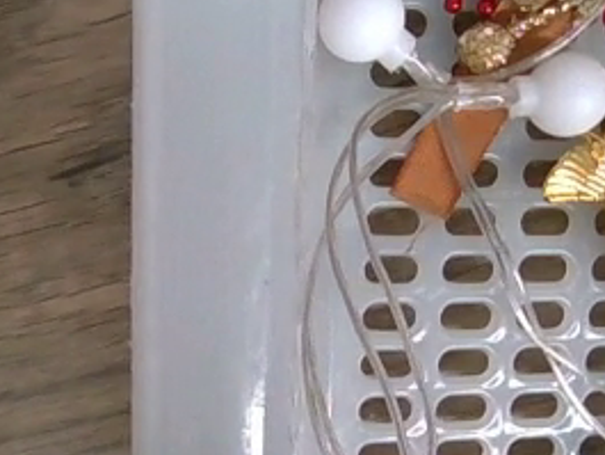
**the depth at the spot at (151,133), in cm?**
7.1 cm from the camera.

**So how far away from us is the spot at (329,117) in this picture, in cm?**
Close to 17.5 cm.

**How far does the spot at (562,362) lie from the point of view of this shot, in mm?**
194 mm.

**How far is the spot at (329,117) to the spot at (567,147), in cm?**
About 5.1 cm.

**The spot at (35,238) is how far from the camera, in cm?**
17.0 cm.

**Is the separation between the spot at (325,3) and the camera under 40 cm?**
yes

